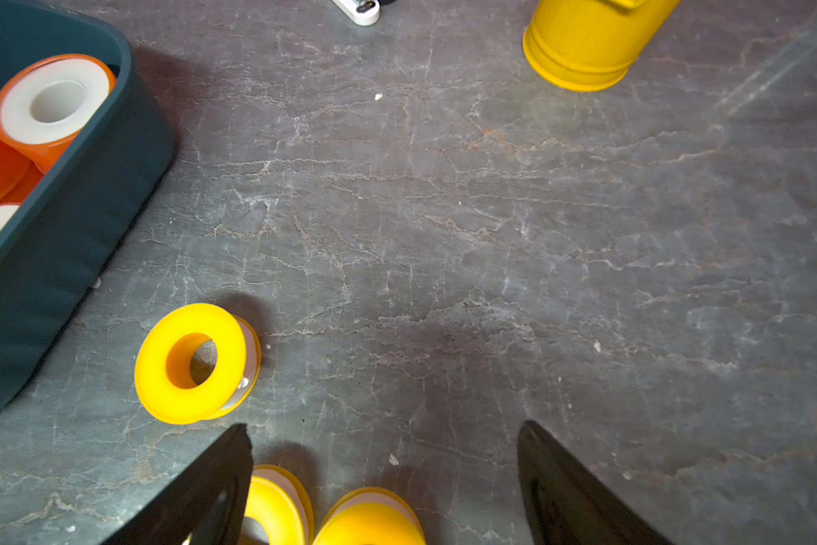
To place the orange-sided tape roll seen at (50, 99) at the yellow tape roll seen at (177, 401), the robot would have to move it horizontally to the right in the image.
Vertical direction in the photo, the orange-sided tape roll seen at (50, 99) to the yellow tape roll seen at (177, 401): down.
